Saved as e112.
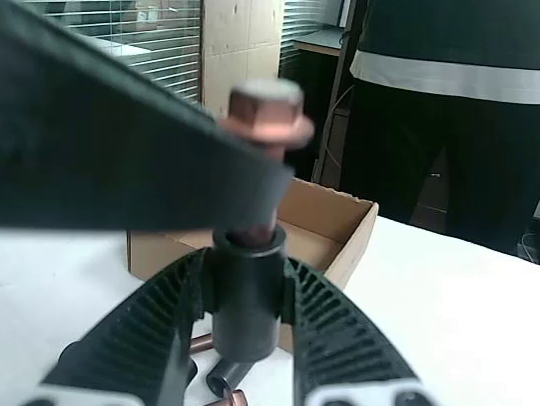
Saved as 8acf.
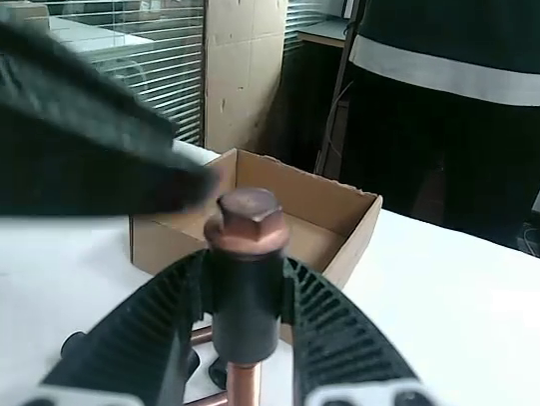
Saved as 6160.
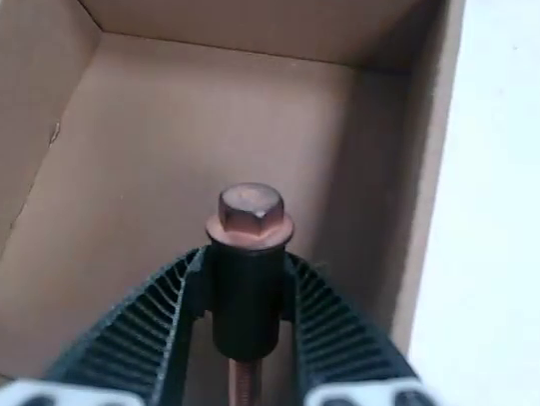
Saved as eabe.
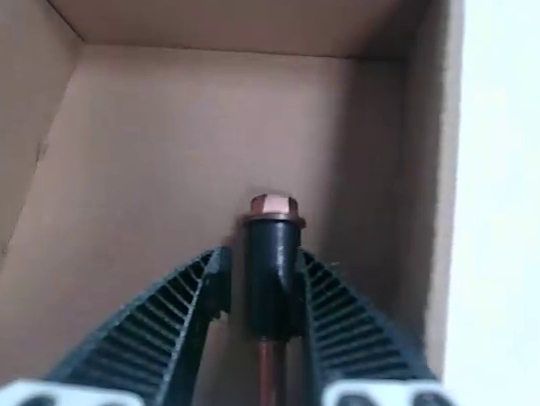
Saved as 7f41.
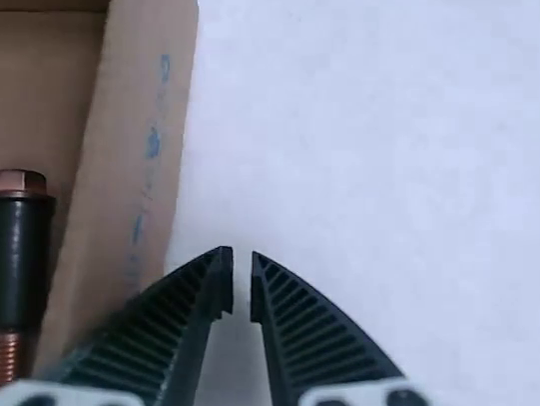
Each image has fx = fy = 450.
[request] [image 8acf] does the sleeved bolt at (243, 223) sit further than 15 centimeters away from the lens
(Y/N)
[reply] N.
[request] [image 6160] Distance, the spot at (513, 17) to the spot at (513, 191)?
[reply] Roughly 8.2 centimeters.
